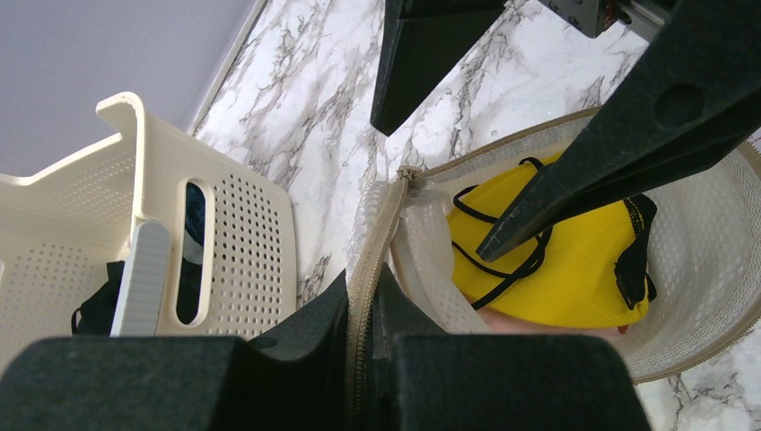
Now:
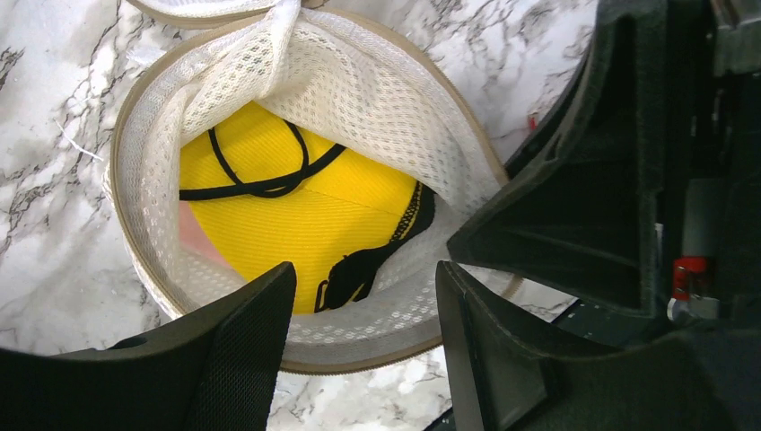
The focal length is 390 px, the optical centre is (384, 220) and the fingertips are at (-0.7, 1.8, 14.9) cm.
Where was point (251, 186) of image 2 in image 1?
[517, 272]
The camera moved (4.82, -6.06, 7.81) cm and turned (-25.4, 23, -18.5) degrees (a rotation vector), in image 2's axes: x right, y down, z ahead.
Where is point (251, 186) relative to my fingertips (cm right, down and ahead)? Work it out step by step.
Match in image 1: (517, 272)
Lens distortion: small
Corrected for the turn = (517, 272) rotated by (25.4, -23, 18.5) degrees = (363, 111)
Shift in x = 363 - 251 = 112 px
Pixels from centre = 363 - 384 = -21 px
Depth = (focal length × move right - pixels from centre × move ahead) / shift = (390 × 4.82 - (-21) × 7.81) / 112 = (1879.8 - (-164.01)) / 112 = 2043.81 / 112 = 18.2 cm
Right of the camera = (x - centre x) × depth / focal length = (251 - 384) × 18.2 / 390 = -6.2 cm
Down from the camera = (y - centre y) × depth / focal length = (186 - 220) × 18.2 / 390 = -1.6 cm
From the fingertips = (right, down, depth) - fingertips = (-6.2, -1.6, 18.2) - (-0.7, 1.8, 14.9) = (-5.5, -3.4, 3.3) cm
Would the fingertips close on that exact spot? no
